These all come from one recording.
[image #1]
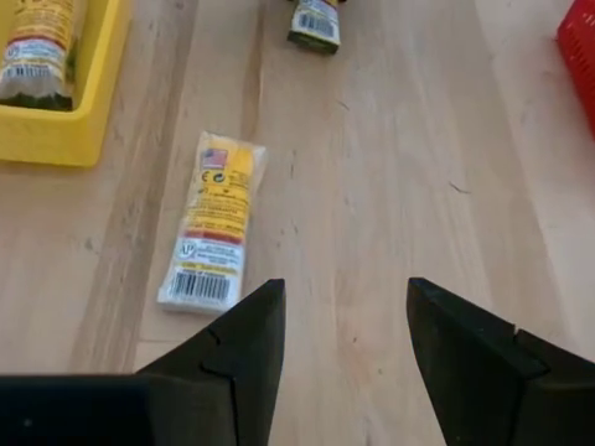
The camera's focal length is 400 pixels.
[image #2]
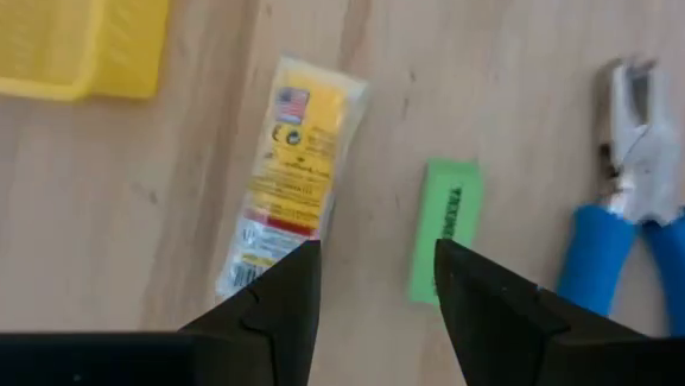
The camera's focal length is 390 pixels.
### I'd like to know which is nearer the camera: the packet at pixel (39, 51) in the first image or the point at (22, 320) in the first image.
the point at (22, 320) in the first image

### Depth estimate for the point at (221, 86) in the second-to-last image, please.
roughly 258 mm

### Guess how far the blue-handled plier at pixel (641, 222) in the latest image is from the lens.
roughly 154 mm

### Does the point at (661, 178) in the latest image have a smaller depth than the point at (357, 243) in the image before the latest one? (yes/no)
yes

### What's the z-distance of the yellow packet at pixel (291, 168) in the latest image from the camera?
roughly 142 mm

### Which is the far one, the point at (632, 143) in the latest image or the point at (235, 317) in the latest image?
the point at (632, 143) in the latest image

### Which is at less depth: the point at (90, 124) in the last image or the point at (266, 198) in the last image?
the point at (266, 198) in the last image

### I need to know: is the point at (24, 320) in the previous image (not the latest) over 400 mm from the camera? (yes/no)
no

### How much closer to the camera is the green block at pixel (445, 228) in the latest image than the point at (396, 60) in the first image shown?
144 mm

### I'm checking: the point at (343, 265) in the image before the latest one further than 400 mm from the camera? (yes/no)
no

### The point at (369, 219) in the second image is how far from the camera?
roughly 161 mm

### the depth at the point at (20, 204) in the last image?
roughly 166 mm

